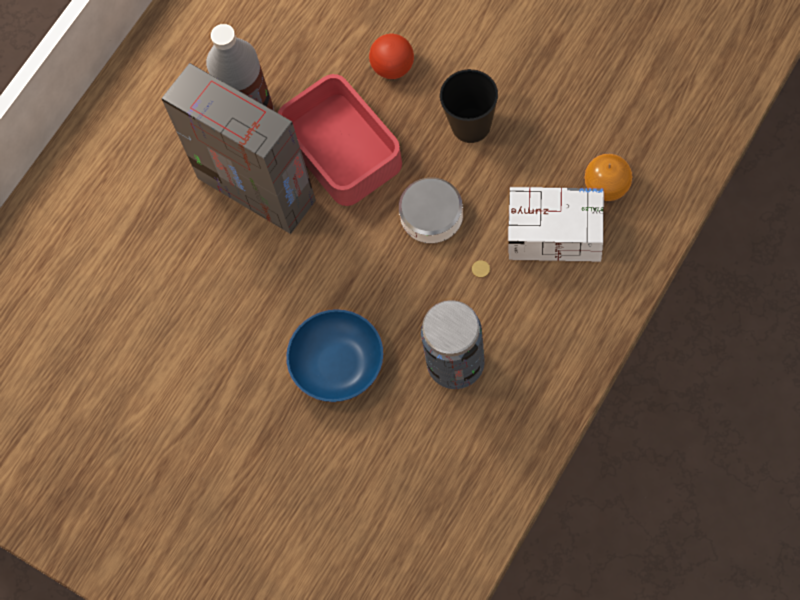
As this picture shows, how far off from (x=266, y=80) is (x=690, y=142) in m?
0.60

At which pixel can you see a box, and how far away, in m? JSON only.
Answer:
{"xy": [240, 147], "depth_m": 1.916}

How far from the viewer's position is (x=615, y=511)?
8.566 feet

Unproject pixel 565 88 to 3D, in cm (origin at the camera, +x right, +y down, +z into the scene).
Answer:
(23.0, -29.4, 215.7)

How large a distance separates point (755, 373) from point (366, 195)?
2.975 feet

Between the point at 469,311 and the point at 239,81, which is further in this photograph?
the point at 239,81

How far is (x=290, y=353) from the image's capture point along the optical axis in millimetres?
2013

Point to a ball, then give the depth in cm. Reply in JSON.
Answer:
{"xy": [391, 56], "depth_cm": 213.1}

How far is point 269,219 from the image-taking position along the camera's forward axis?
2.11 metres

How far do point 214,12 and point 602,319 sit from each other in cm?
72.7

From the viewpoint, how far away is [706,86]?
2.14 metres

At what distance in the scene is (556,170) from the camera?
6.928 ft

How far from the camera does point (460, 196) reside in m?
2.07

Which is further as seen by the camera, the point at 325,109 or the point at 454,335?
the point at 325,109

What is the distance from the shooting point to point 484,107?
7.010 ft

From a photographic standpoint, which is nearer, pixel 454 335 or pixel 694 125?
pixel 454 335

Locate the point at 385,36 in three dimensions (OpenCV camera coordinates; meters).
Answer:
(-0.020, -0.364, 2.145)

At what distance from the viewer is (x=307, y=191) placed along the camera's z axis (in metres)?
2.08

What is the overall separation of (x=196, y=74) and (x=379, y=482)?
22.19 inches
